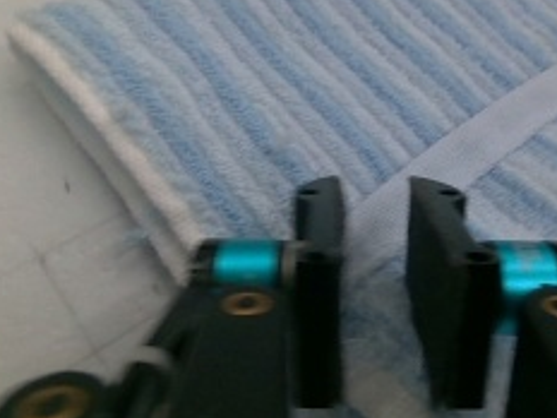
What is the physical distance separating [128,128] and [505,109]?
0.11 m

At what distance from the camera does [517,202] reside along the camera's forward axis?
0.12 metres

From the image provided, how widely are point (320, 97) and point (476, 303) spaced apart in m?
0.07

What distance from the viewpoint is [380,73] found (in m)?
0.14

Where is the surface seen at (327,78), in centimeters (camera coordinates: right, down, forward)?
(1.3, -3.4, 13.3)

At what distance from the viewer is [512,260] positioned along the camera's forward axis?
0.250ft

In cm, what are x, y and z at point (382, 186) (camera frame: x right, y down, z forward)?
(2.3, -0.5, 11.4)

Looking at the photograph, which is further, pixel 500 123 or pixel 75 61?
pixel 500 123

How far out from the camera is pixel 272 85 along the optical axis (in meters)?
0.12

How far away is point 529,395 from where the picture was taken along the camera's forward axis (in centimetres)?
6.4

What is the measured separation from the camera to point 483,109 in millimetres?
144

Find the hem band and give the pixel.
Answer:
[536, 116]

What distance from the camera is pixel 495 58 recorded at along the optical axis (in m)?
0.16

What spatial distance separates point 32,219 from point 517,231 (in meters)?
0.11

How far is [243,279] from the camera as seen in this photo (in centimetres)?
7.9

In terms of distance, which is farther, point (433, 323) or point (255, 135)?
point (255, 135)

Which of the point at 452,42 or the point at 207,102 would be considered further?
the point at 452,42

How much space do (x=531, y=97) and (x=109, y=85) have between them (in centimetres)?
12.1
